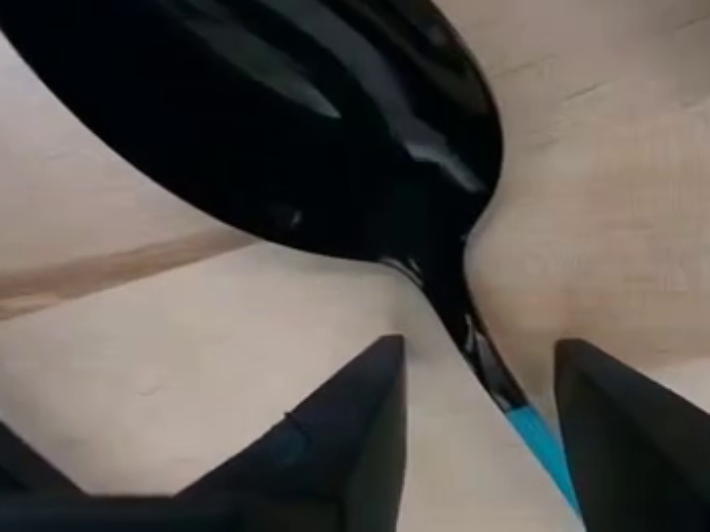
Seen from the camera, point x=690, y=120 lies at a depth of 77 millimeters.
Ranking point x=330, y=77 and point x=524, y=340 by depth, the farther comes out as point x=524, y=340.
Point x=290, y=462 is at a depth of 66 millimeters.
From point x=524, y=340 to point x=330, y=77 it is 55 millimeters.
